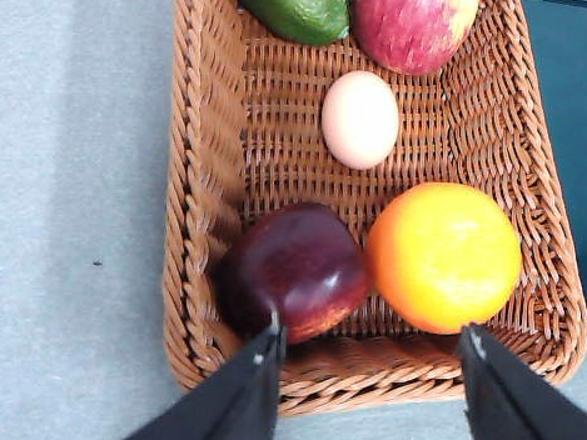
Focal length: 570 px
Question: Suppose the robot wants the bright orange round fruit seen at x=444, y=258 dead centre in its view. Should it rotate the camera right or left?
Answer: right

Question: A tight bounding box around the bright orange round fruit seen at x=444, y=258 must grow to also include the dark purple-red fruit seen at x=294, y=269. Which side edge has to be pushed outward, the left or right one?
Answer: left

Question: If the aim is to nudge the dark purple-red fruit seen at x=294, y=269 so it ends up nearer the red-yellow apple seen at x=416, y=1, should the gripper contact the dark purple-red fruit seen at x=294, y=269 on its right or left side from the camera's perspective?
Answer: left

